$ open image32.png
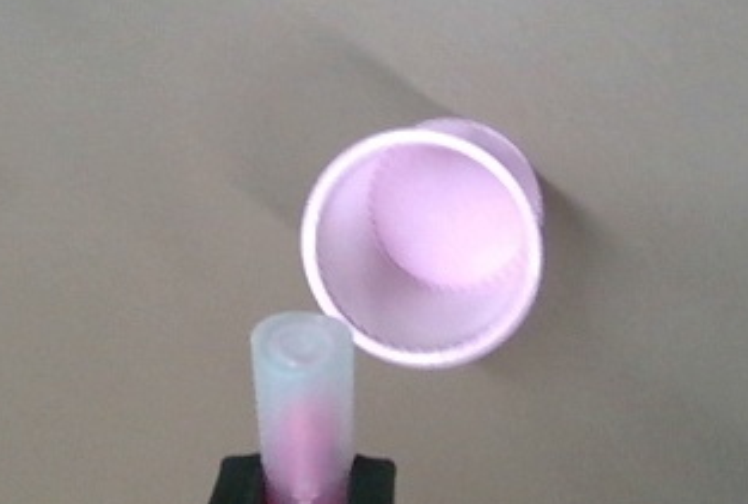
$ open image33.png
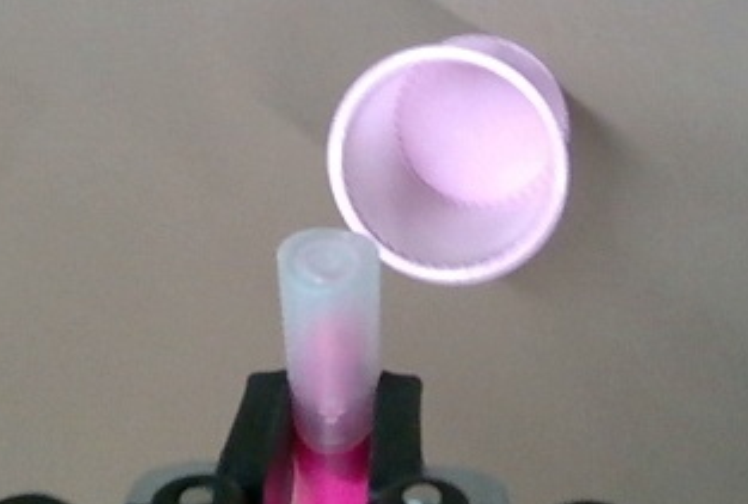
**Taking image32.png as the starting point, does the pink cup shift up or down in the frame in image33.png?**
up

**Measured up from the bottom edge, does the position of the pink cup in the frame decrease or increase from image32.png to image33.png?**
increase

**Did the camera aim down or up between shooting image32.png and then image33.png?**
down

